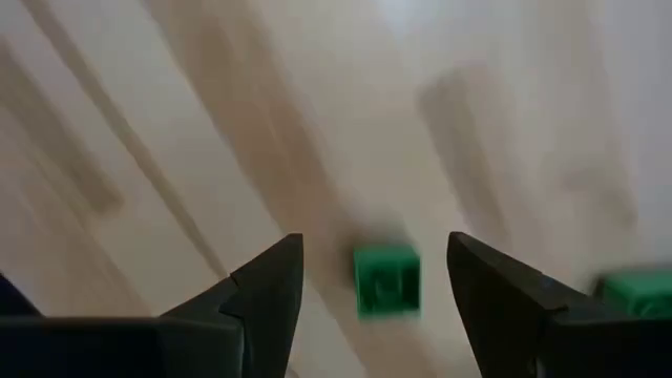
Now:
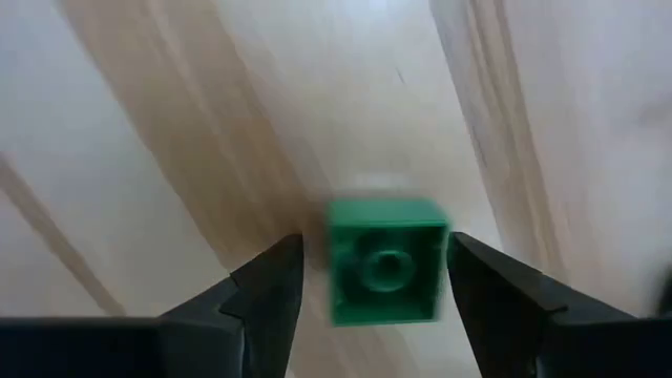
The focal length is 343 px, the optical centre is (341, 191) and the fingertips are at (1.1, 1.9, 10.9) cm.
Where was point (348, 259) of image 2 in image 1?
[367, 283]
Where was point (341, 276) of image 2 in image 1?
[362, 292]
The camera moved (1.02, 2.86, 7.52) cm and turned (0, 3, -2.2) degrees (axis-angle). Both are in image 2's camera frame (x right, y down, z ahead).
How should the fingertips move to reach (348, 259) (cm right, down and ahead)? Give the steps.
Match in image 1: (367, 283)
Lens distortion: small
Corrected for the turn = (367, 283) rotated by (0, -3, 2.2) degrees = (345, 283)
Parallax in y = 283 - 259 = 24 px
Pixels from centre = 283 - 191 = 92 px
Depth = (focal length · move down - pixels from centre · move ahead) / parallax = (343 · 2.86 - 92 · 7.52) / 24 = (980.98 - 691.84) / 24 = 289.14 / 24 = 12.0 cm
Right of the camera = (x - centre x) · depth / focal length = (348 - 341) · 12.0 / 343 = 0.2 cm
Down from the camera = (y - centre y) · depth / focal length = (259 - 191) · 12.0 / 343 = 2.4 cm
From the fingertips = (right, down, depth) - fingertips = (0.2, 2.4, 12.0) - (1.1, 1.9, 10.9) = (-0.9, 0.5, 1.1) cm
Between the fingers? maybe
